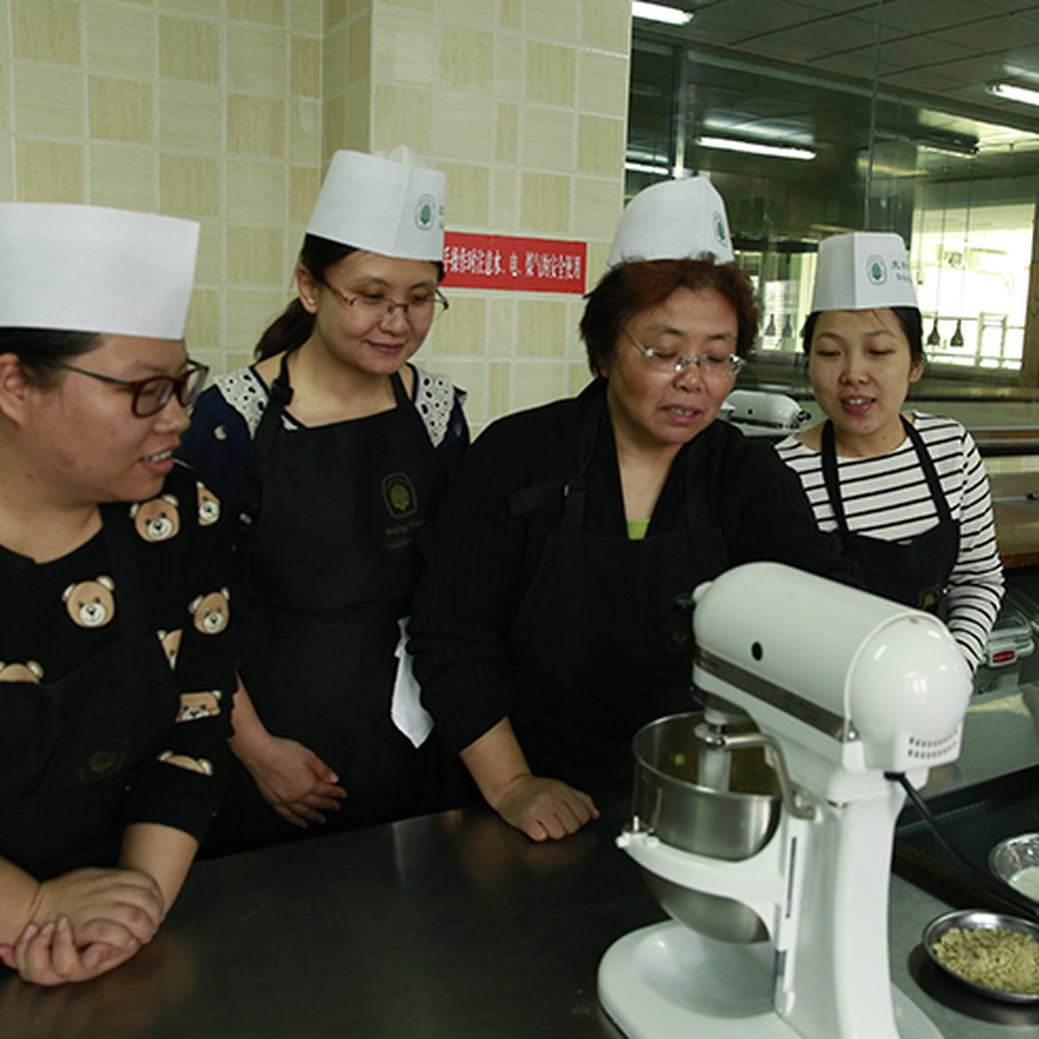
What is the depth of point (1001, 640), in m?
3.150
